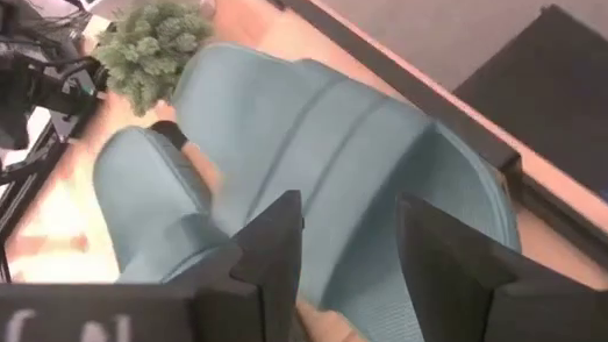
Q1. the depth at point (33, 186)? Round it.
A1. Roughly 75 cm from the viewpoint.

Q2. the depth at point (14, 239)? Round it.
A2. Roughly 77 cm from the viewpoint.

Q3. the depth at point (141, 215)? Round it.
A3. Roughly 28 cm from the viewpoint.

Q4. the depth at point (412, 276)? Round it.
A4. Roughly 9 cm from the viewpoint.

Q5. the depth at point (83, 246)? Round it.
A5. Roughly 64 cm from the viewpoint.

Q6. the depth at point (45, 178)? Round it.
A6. Roughly 75 cm from the viewpoint.

